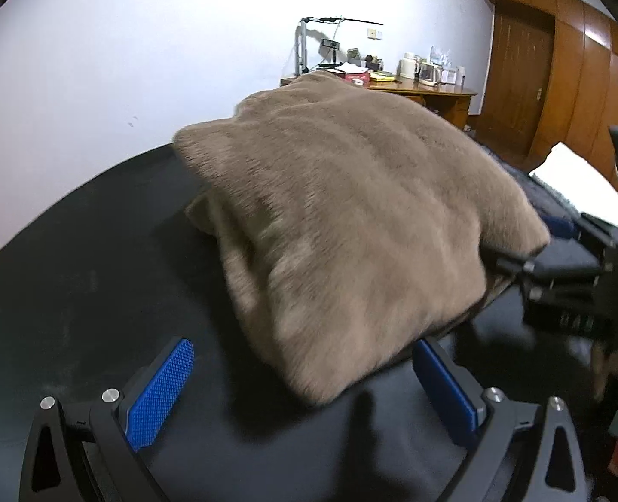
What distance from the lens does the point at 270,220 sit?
0.11 m

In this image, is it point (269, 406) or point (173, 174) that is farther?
point (173, 174)

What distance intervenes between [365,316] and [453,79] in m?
3.11

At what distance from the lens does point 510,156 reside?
2.52 metres

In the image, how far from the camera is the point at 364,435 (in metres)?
0.11

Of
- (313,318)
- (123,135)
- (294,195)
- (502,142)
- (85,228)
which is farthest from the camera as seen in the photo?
(502,142)

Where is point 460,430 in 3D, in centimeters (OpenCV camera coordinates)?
(4.8, 5.6, 5.9)

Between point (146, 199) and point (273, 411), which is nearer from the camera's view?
point (273, 411)

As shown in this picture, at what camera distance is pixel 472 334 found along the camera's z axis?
0.15 metres

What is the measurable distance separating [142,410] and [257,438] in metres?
0.07

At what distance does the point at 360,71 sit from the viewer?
1.38 m

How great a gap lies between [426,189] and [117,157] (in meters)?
1.63

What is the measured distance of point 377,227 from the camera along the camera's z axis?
4.31 inches

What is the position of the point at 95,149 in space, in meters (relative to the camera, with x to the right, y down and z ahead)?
(-1.176, -0.583, 1.039)

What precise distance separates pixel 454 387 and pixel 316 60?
1974 millimetres

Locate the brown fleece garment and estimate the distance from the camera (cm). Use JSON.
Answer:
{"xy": [364, 235], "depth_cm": 10.6}

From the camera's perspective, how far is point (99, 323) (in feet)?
0.47

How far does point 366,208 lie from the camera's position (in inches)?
4.46
